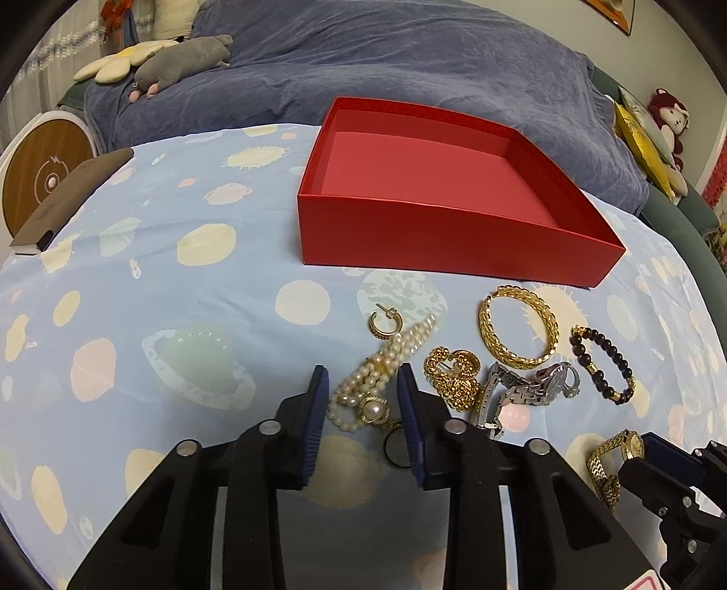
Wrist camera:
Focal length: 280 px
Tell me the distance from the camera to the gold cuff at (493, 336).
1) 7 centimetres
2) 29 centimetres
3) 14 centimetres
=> 3)
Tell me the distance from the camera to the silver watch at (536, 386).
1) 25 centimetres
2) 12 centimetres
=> 2)
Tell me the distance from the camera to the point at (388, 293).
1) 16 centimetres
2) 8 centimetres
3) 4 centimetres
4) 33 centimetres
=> 1)
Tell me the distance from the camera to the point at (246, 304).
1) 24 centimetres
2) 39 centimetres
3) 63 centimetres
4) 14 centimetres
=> 4)
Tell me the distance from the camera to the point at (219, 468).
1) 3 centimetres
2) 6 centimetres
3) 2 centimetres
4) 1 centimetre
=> 2)
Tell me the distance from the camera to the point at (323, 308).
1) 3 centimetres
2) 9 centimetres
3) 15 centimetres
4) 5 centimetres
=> 3)
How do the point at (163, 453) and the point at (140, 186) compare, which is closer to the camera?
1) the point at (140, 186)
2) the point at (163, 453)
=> 2)
